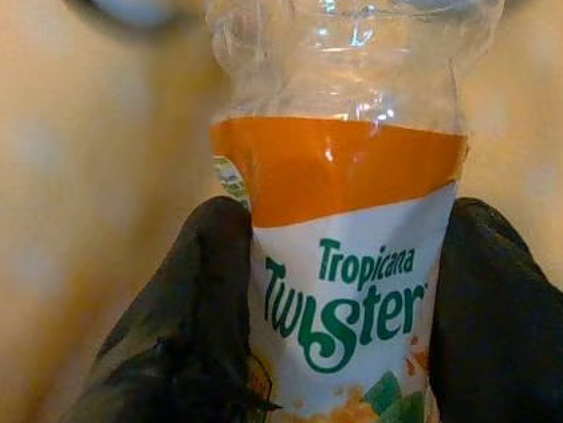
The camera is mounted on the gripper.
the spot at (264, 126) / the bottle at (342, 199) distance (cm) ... 1.6
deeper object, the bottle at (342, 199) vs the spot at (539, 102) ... spot at (539, 102)
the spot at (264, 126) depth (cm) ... 7.8
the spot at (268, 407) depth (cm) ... 7.7
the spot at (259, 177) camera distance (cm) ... 8.0
